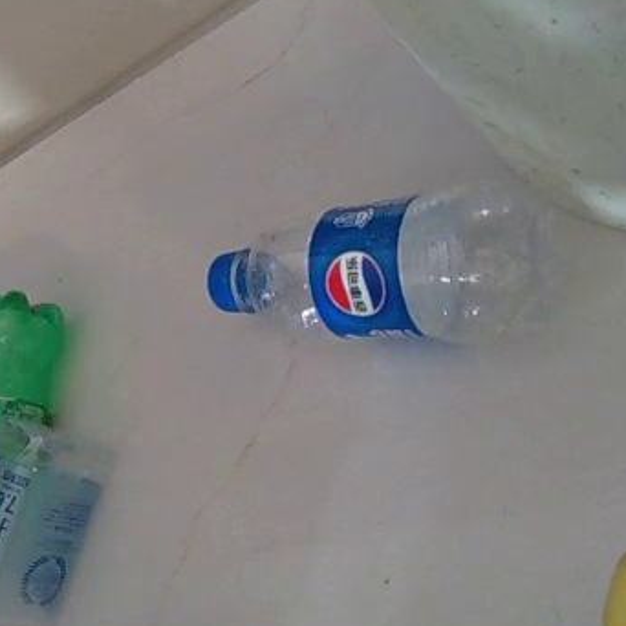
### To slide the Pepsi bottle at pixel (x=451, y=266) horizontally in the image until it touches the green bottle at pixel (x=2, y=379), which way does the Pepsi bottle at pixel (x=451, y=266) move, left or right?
left

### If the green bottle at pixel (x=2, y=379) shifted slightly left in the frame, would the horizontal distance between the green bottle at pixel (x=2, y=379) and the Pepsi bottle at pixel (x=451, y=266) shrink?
no

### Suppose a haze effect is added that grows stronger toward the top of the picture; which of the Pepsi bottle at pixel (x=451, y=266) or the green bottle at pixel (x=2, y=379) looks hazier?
the Pepsi bottle

